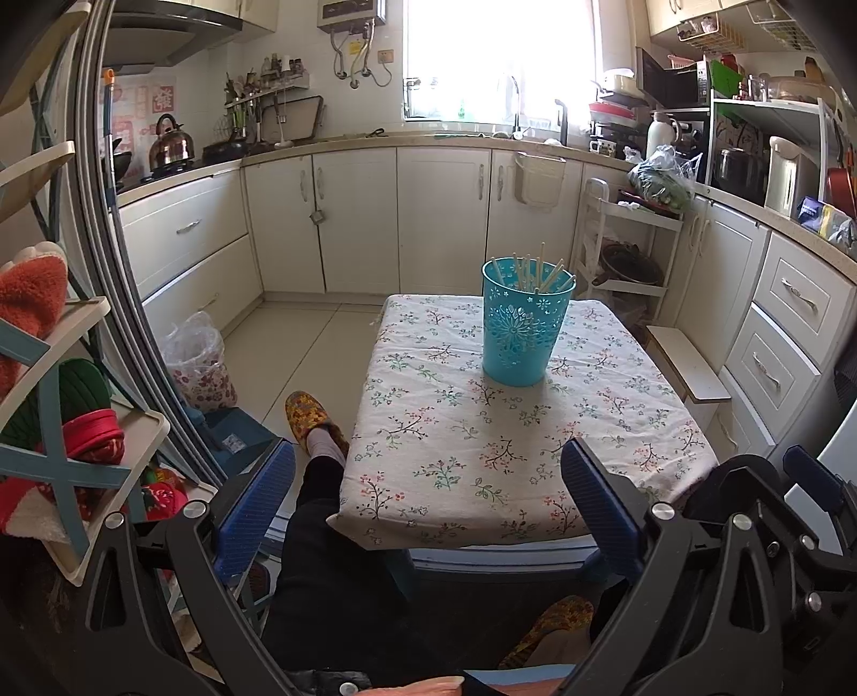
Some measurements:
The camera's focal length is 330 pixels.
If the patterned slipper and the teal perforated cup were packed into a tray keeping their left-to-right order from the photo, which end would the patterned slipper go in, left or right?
Left.
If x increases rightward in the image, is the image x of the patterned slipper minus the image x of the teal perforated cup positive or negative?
Negative.
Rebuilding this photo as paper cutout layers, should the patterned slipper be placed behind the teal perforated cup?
Yes.
